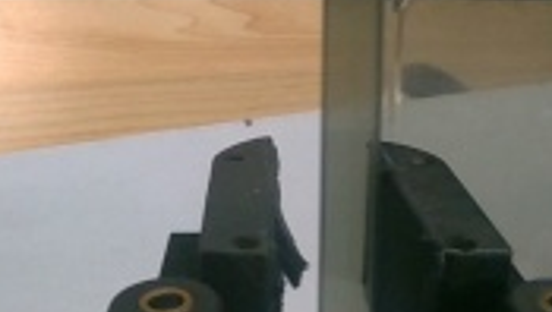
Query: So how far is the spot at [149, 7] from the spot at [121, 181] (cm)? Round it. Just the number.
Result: 13
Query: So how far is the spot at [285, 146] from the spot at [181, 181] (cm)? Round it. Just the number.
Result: 5
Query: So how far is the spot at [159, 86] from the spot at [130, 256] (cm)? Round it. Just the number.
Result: 11
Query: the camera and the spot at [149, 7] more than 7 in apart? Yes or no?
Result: Yes
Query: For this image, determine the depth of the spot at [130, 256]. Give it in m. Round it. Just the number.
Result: 0.20
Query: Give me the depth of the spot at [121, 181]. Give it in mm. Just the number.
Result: 214
